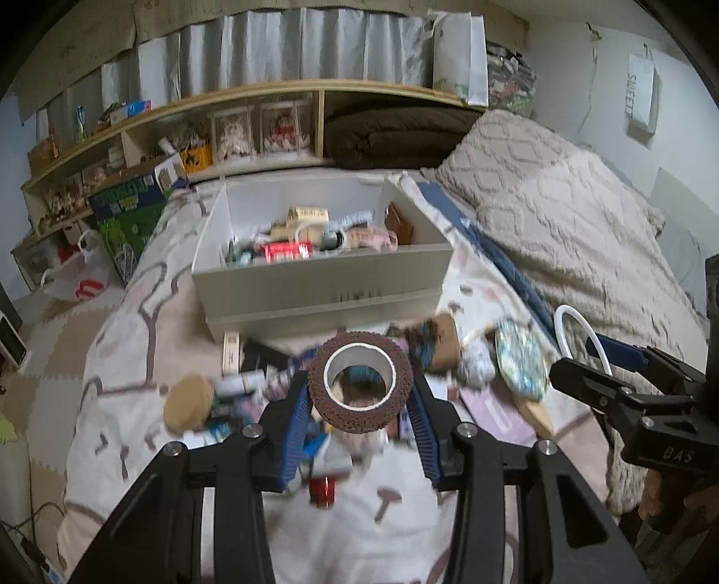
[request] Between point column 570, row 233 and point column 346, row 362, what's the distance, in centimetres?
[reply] About 50.1 cm apart.
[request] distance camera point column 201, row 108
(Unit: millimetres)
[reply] Maybe 667 mm.
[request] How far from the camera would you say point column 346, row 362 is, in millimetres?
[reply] Approximately 121 mm.
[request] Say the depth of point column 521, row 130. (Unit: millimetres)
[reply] 590 mm.
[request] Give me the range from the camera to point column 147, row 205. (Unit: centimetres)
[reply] 55.7 cm, roughly.
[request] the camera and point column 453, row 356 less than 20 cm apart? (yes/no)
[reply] No
